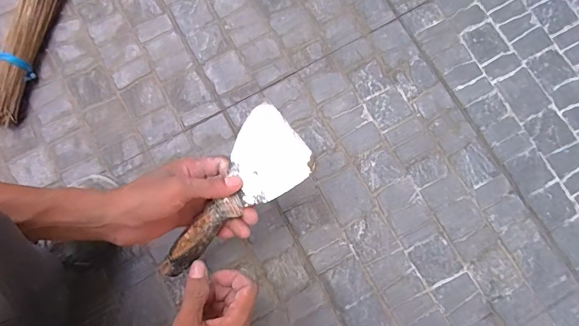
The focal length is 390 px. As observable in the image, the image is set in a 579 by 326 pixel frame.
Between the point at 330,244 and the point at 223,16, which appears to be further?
the point at 223,16

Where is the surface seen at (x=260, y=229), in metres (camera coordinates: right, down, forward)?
(-0.039, 0.091, 0.532)

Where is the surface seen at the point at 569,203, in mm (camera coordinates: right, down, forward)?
(384, 56, 535)

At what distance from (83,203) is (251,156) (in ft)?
0.517

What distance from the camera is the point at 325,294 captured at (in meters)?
0.517

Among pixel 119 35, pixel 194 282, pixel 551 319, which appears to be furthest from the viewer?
pixel 119 35

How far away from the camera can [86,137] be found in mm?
556

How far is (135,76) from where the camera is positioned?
57.8cm

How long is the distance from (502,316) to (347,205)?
0.805ft

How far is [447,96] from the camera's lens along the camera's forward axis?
568 millimetres

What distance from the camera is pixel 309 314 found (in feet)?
1.682

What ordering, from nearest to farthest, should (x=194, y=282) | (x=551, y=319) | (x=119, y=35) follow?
(x=194, y=282), (x=551, y=319), (x=119, y=35)

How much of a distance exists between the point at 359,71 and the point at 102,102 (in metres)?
0.378

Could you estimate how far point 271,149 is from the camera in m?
0.378

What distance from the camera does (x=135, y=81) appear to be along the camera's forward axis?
22.69 inches

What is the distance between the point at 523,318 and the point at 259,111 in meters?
0.436

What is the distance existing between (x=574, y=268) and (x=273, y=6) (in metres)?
0.560

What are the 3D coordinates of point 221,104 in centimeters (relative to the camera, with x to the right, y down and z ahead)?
(-10.0, -8.6, 57.0)

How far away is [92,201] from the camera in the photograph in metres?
0.350

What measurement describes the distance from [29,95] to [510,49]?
712 millimetres

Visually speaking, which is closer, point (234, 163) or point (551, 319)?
point (234, 163)

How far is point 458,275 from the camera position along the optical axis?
1.704ft

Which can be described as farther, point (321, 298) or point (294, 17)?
point (294, 17)
